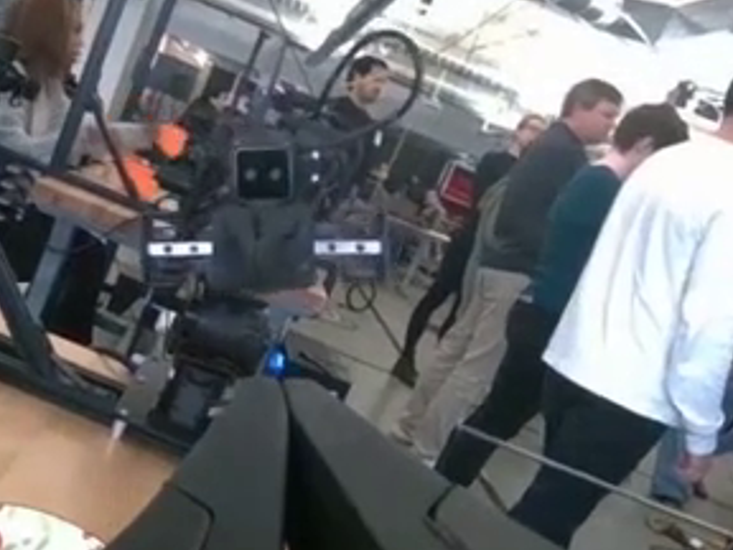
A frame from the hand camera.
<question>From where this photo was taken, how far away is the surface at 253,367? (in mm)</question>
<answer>It's about 764 mm away.</answer>
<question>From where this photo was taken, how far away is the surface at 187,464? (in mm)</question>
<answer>It's about 76 mm away.</answer>
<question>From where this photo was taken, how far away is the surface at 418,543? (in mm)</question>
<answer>It's about 67 mm away.</answer>
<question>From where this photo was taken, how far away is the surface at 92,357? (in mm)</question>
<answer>It's about 846 mm away.</answer>
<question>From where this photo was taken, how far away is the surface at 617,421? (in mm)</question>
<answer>It's about 1950 mm away.</answer>
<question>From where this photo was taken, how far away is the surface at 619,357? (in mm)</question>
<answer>It's about 1899 mm away.</answer>
